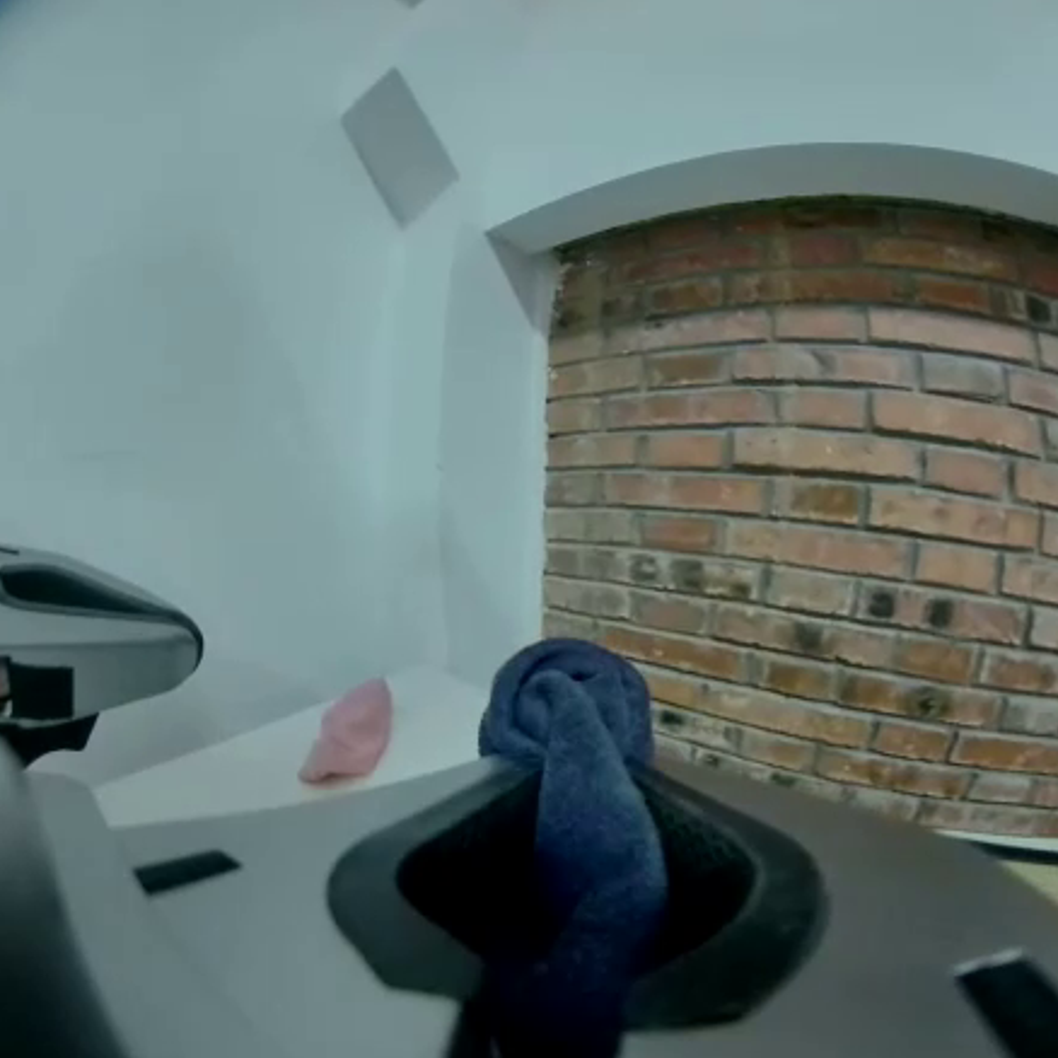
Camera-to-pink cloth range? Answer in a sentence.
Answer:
I'd estimate 30.6 centimetres.
